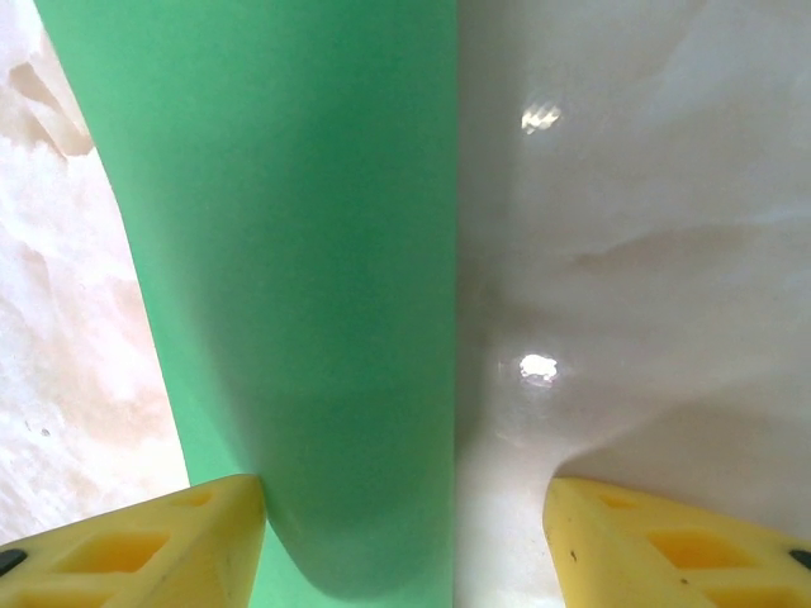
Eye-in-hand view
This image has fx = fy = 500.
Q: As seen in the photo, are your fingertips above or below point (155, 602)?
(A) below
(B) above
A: B
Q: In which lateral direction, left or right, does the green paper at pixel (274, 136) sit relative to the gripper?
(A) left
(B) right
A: A
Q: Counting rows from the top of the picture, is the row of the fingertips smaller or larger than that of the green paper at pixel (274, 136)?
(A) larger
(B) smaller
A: A
